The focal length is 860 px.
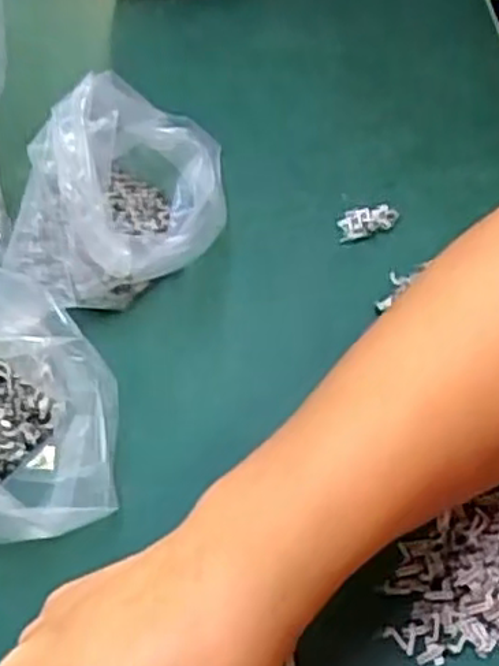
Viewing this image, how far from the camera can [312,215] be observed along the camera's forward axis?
0.453 m

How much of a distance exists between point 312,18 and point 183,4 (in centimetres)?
8.6

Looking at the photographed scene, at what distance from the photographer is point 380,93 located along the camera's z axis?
520mm

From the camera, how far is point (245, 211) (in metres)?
0.454

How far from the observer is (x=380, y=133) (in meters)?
0.498

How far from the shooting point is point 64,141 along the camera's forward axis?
39.0cm

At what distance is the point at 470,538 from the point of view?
1.019ft

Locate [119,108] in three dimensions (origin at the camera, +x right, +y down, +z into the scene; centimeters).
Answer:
(-6.2, -10.7, 42.2)

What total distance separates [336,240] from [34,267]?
153 millimetres

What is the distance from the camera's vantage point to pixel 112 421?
34.2 centimetres

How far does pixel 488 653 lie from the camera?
29.2 cm

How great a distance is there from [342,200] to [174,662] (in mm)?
286

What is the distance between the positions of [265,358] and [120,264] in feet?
0.255

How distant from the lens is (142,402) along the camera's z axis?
0.381 metres

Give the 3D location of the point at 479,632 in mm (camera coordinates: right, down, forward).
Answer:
(82, 107, 295)

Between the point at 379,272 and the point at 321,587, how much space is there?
20.3cm

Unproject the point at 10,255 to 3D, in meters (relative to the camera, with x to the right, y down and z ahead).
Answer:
(-0.121, -0.039, 0.445)
